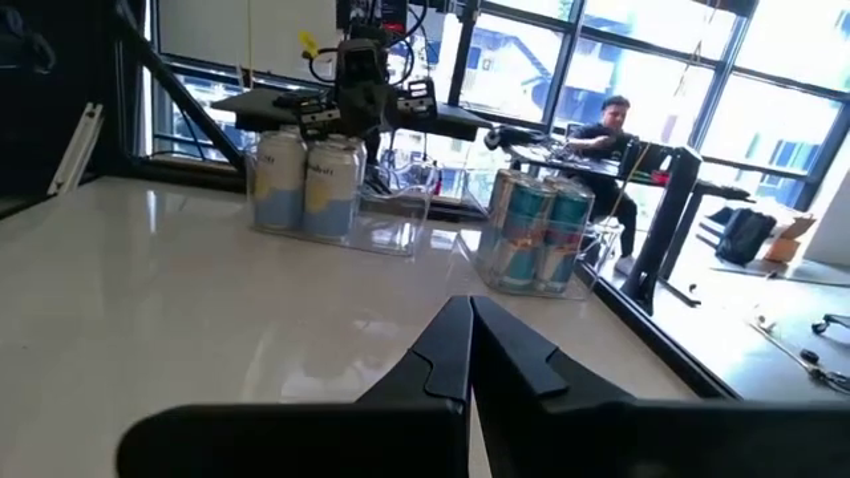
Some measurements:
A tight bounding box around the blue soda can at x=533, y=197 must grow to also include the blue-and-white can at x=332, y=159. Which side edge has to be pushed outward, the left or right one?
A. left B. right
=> A
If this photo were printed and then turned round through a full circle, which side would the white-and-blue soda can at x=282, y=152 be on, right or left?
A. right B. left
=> B
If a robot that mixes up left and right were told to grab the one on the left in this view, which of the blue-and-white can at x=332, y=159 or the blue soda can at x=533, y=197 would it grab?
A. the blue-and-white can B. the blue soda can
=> B
